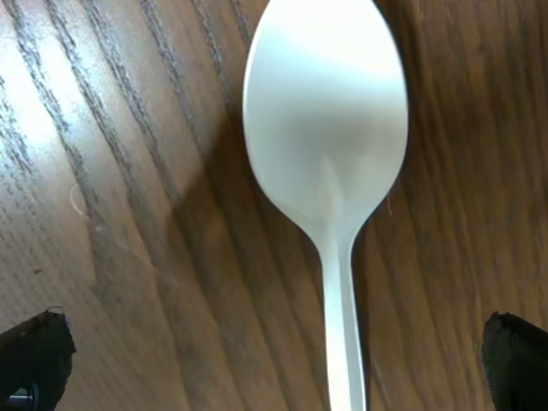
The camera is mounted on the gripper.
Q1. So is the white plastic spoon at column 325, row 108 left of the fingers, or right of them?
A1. Right

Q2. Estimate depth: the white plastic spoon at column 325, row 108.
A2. 4.1 in

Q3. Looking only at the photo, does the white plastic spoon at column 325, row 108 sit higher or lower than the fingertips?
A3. Higher

